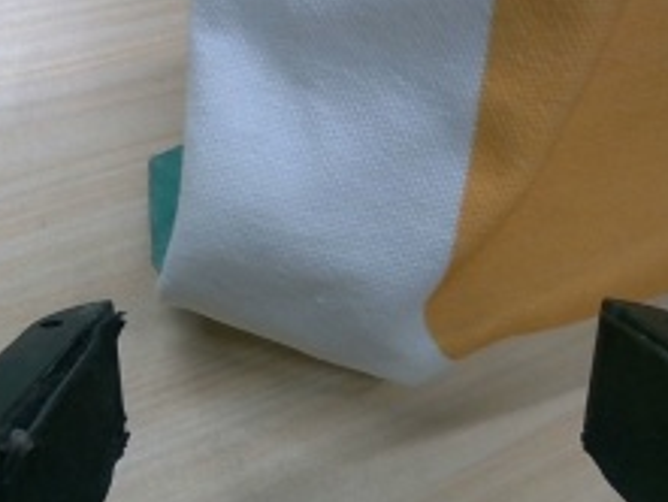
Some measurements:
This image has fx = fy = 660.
- Nearer to camera: the surface at (179,55), or the surface at (270,294)?
= surface at (270,294)
- which of the surface at (216,71) and the surface at (155,282) does the camera see from farther away
= surface at (155,282)
- Farther one, the surface at (430,279) or the surface at (210,355)?
= surface at (210,355)
- Does the surface at (197,161) sit beyond the 8.7 centimetres mark from the camera? Write 1 for yes and 0 for no.
= 1
- Distance of the surface at (270,294) relative to the surface at (430,279)? (Unit: cm) Just the number.
= 3.2
- Give the 3D distance separating the surface at (155,282) and the surface at (210,355). (Unit: cm) Just the number.
= 2.6
